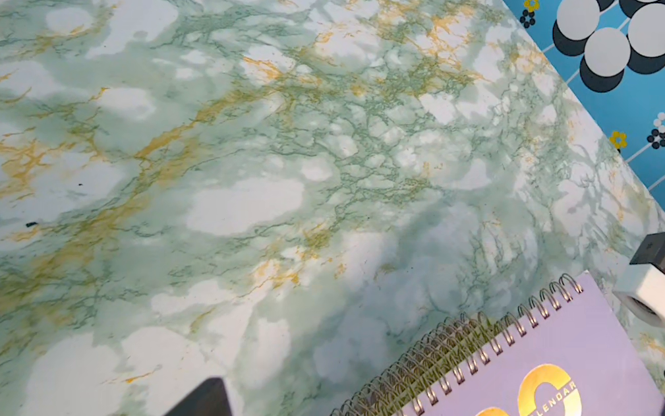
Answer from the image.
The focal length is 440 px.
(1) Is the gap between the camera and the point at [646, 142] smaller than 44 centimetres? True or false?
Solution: False
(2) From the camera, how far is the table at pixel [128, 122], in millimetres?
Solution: 348 millimetres
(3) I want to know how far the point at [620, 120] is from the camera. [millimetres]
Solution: 672 millimetres
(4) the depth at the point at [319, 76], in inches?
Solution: 17.4 inches
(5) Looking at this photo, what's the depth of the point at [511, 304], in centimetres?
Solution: 40.0 centimetres
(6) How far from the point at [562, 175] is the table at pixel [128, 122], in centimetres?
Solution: 47.5 centimetres
